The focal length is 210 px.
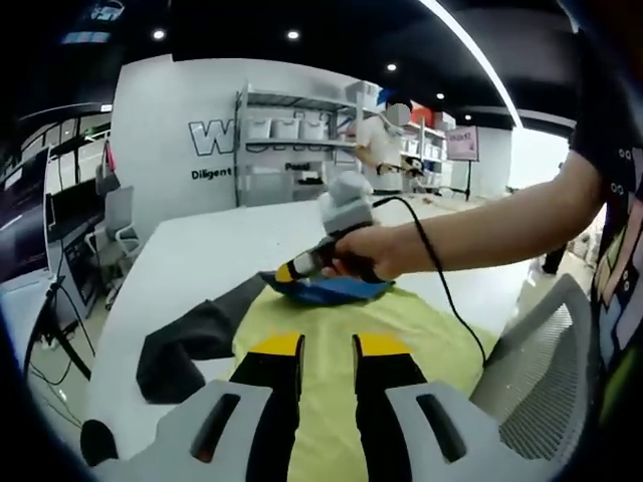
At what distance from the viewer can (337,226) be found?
266mm

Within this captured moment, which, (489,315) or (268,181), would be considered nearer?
(489,315)

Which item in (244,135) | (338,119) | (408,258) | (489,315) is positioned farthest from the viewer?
(338,119)

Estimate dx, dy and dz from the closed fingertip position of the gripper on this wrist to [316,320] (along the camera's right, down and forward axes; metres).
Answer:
(-0.013, 0.080, 0.205)

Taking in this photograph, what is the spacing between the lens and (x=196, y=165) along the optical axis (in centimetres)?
217.5

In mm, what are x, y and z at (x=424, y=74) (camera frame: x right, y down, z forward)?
(1839, -3111, 2776)

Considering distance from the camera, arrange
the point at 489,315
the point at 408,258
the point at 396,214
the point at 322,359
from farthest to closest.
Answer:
the point at 396,214, the point at 489,315, the point at 322,359, the point at 408,258

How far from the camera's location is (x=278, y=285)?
34.0 centimetres

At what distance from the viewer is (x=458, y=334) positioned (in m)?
0.280

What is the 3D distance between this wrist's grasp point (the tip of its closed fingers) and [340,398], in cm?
15.5

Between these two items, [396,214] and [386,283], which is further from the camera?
[396,214]

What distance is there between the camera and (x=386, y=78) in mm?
3024

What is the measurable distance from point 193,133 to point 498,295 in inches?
118.15

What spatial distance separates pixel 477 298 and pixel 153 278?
0.770 m

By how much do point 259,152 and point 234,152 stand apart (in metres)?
0.345

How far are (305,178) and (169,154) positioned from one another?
72.15 inches

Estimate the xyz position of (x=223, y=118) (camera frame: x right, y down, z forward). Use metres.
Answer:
(-1.313, -1.550, 2.169)

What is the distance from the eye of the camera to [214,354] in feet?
0.785

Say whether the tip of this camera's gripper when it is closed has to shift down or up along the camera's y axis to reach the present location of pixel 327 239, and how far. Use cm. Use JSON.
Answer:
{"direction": "up", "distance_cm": 5.2}

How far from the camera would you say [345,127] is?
3135mm

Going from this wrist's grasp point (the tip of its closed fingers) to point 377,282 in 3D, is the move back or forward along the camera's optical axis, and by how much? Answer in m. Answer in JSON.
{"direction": "forward", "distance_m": 0.137}

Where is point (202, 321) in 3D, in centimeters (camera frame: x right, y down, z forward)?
(-20.6, 13.5, 29.2)

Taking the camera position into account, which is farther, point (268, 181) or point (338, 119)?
point (338, 119)

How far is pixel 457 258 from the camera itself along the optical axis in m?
0.193

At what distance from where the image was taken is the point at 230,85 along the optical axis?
204.1 cm

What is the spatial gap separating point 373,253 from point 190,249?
59.0cm

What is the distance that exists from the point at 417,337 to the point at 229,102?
301.1 centimetres
